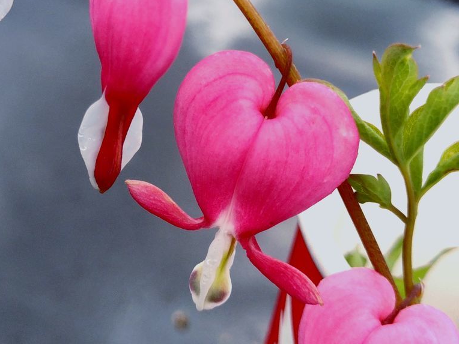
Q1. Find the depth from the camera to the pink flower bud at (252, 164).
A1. The pink flower bud at (252, 164) sits about 5.9 in away.

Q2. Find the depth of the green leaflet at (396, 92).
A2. The green leaflet at (396, 92) sits about 6.8 in away.

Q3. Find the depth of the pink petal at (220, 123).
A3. The pink petal at (220, 123) sits about 6.0 in away.

